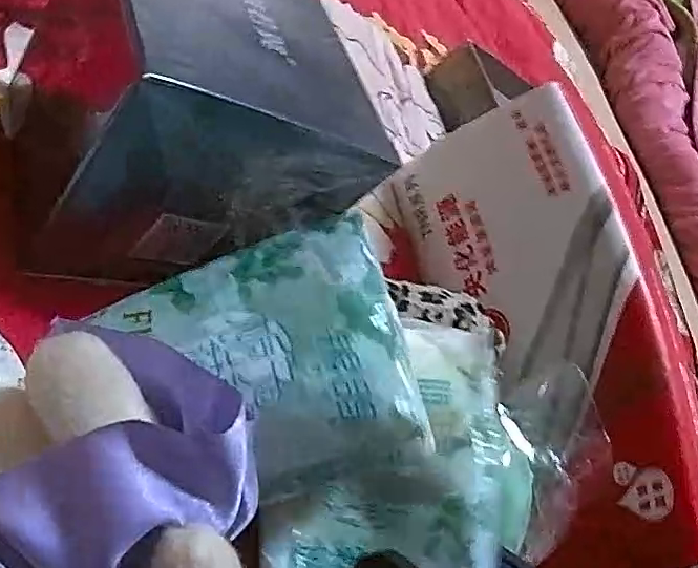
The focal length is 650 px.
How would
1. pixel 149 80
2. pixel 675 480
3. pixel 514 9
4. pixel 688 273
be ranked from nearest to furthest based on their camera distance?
pixel 149 80
pixel 675 480
pixel 514 9
pixel 688 273

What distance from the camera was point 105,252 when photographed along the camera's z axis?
153 mm

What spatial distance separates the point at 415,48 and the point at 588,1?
0.787 metres

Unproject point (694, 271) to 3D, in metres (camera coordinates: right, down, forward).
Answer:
(0.485, -0.044, 0.808)

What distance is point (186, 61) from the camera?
123mm

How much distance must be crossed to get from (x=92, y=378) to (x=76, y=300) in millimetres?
60

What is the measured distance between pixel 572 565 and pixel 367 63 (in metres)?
0.237

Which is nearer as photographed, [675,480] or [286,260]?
[286,260]

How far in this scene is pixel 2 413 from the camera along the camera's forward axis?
0.103 m

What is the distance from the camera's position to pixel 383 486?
0.141m

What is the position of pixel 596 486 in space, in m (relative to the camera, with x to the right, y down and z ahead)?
(0.086, 0.061, 0.199)

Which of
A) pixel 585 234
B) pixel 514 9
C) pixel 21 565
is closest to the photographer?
pixel 21 565

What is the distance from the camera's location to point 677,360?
0.211m

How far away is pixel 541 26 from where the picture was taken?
2.037ft

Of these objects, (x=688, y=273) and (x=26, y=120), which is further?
(x=688, y=273)

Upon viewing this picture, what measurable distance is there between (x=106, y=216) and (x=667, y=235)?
834mm

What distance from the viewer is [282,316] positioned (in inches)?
5.06

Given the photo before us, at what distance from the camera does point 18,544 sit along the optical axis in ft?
0.274

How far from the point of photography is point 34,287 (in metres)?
0.145

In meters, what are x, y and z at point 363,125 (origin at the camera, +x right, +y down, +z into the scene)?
(0.005, -0.040, 0.161)

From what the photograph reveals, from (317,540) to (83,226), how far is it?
3.60 inches

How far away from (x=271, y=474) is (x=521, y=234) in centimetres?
14.6

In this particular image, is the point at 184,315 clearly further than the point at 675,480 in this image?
No
